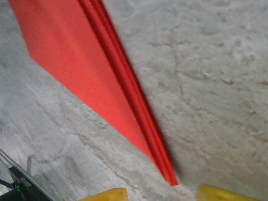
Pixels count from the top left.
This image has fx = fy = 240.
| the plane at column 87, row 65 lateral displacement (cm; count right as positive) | -3.7 |
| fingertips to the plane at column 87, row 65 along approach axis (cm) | 4.6 |
